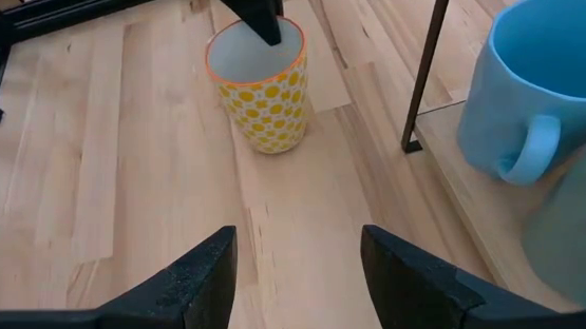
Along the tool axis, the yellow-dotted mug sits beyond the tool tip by 179mm.
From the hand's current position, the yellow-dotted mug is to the left.
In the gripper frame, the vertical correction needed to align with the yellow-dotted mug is 33mm up.
